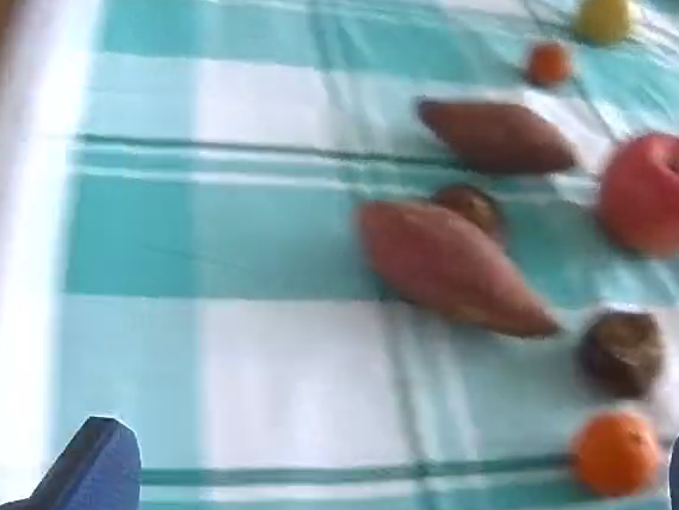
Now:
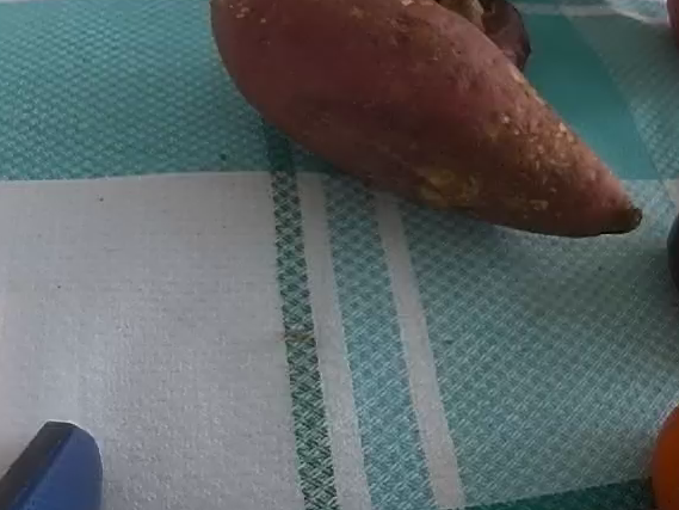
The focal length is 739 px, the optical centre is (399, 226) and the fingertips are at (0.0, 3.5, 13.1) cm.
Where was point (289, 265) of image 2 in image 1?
[395, 348]
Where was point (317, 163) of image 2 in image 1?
[403, 298]
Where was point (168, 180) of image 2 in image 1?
[331, 305]
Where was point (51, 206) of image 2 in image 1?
[272, 314]
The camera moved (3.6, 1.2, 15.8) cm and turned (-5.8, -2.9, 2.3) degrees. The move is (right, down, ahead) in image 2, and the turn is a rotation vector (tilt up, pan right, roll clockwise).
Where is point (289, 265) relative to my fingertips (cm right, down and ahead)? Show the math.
Match in image 1: (395, 348)
Lens distortion: small
Without the rotation = (395, 348) rotated by (5.8, 2.9, -2.3) degrees = (436, 272)
Disparity in x = 436 - 289 = 147 px
Pixels from centre = 436 - 399 = 37 px
Depth = (focal length * move right - pixels from centre * move ahead) / disparity = (739 * 3.6 - 37 * 15.8) / 147 = (2660.4 - 584.6) / 147 = 2075.8 / 147 = 14.1 cm
Right of the camera = (x - centre x) * depth / focal length = (289 - 399) * 14.1 / 739 = -2.1 cm
Down from the camera = (y - centre y) * depth / focal length = (265 - 226) * 14.1 / 739 = 0.7 cm
From the fingertips = (right, down, depth) - fingertips = (-2.1, 0.7, 14.1) - (0.0, 3.5, 13.1) = (-2.1, -2.8, 1.0) cm
Between the fingers? no
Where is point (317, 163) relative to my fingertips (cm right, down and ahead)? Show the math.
Match in image 1: (403, 298)
Lens distortion: small
Without the rotation = (403, 298) rotated by (5.8, 2.9, -2.3) degrees = (442, 222)
Disparity in x = 442 - 317 = 125 px
Pixels from centre = 442 - 399 = 43 px
Depth = (focal length * move right - pixels from centre * move ahead) / disparity = (739 * 3.6 - 43 * 15.8) / 125 = (2660.4 - 679.4) / 125 = 1981 / 125 = 15.8 cm
Right of the camera = (x - centre x) * depth / focal length = (317 - 399) * 15.8 / 739 = -1.8 cm
Down from the camera = (y - centre y) * depth / focal length = (163 - 226) * 15.8 / 739 = -1.3 cm
From the fingertips = (right, down, depth) - fingertips = (-1.8, -1.3, 15.8) - (0.0, 3.5, 13.1) = (-1.8, -4.8, 2.7) cm
Between the fingers? no
